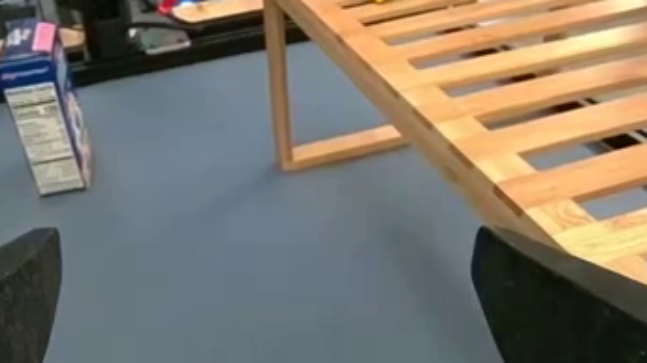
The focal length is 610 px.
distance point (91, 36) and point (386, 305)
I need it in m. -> My estimate is 0.438 m.
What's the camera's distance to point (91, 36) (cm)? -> Depth: 62.6 cm.
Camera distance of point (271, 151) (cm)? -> About 52.8 cm from the camera.
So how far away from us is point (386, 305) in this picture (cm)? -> Point (386, 305) sits about 39.1 cm away.
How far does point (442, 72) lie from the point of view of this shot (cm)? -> 27.8 cm.
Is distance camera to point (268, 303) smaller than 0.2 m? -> No.
